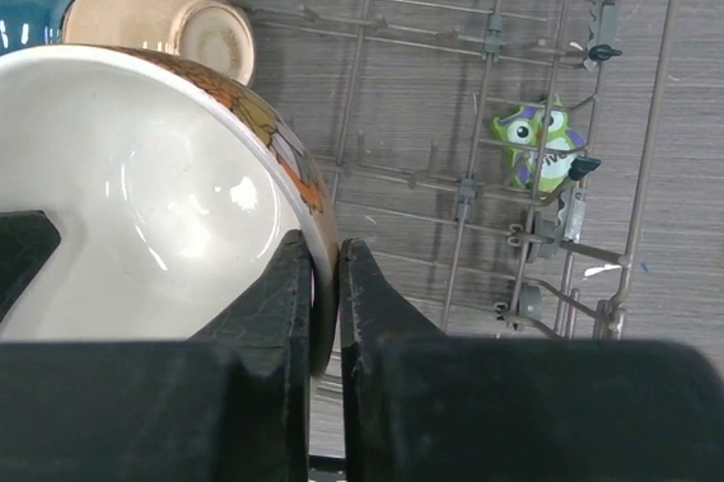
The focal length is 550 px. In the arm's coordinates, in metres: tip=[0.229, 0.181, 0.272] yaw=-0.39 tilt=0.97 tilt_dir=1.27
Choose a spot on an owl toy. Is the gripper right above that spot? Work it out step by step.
Owl toy: at (515, 129)
Going straight down, the gripper lands at: (328, 250)
Gap right in the picture ≈ 0.096 m
Gap up in the picture ≈ 0.079 m
Picture right, in the arm's axes = (cos(yaw), sin(yaw)) = (cos(-0.39), sin(-0.39)) = (0.925, -0.380)
Picture up, in the arm's axes = (-sin(yaw), cos(yaw)) = (0.380, 0.925)
Move = gap right × picture right + gap up × picture up = 0.096 × (0.925, -0.380) + 0.079 × (0.380, 0.925) = (0.119, 0.037) m
Goal = tip + move = (0.229, 0.181) + (0.119, 0.037) = (0.348, 0.218) m
Length of the move = √(0.119² + 0.037²) = 0.125 m
Lined up (within 0.02 m)? 0.125 ≥ 0.02, so no
